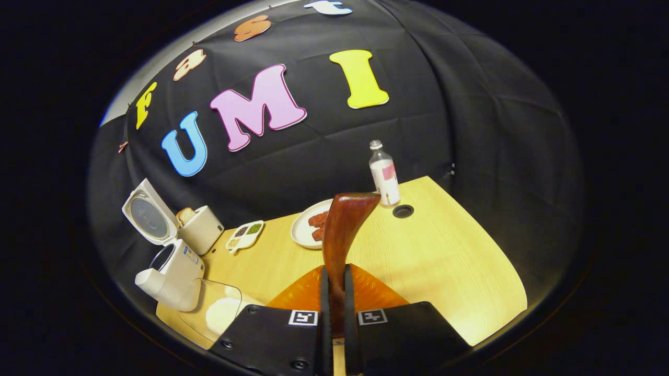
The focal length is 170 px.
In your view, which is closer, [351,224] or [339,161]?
[351,224]

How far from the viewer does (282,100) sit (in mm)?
495

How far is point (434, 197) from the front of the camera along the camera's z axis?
1.247 feet

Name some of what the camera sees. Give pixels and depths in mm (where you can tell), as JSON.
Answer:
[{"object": "toaster", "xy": [199, 230], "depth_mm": 512}, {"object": "cooker", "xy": [170, 271]}]

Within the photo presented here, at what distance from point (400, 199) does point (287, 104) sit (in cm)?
51.7

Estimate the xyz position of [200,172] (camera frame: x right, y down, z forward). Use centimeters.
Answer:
(-63.4, -10.2, 59.2)

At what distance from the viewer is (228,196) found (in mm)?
668

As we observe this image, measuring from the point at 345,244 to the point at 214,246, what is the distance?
2.403 feet

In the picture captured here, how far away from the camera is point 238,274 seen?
0.36 m

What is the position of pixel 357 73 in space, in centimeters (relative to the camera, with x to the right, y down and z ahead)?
(8.1, -48.7, 45.7)

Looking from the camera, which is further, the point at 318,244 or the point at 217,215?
the point at 217,215

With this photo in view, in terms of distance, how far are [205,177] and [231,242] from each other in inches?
14.57

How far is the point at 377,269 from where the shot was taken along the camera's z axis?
26.6cm

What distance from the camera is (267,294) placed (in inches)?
10.93

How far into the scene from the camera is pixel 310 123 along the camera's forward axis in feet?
1.79

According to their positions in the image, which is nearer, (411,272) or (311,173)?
(411,272)

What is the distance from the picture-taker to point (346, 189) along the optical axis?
0.67 meters

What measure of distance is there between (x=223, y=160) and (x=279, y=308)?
0.73m
